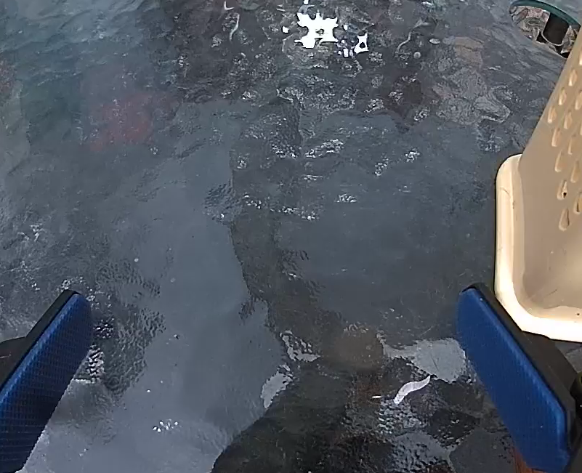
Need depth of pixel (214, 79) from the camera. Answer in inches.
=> ~6.4 in
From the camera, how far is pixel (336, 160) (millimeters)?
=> ~145 mm
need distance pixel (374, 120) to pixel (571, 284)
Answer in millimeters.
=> ~89 mm
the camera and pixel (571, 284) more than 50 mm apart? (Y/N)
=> Y
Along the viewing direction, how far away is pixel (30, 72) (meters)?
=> ~0.165 m
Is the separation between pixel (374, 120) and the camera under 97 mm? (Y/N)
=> N
